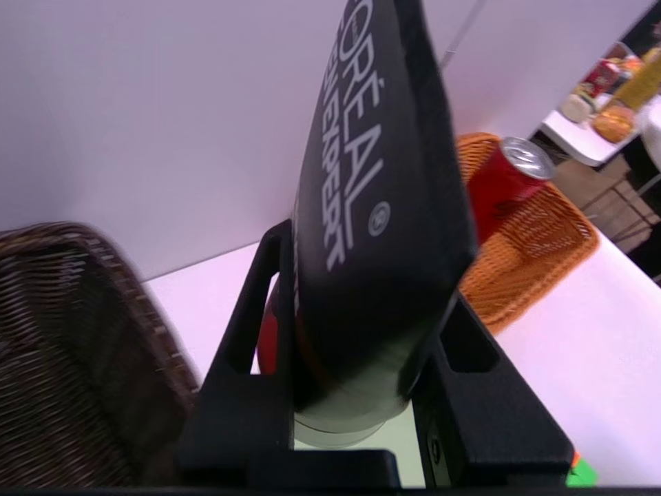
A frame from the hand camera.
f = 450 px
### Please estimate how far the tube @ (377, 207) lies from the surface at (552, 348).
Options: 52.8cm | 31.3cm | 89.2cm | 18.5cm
52.8cm

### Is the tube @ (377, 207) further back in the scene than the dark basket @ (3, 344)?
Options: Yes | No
No

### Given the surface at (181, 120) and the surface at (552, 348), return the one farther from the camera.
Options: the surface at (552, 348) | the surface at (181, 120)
the surface at (552, 348)

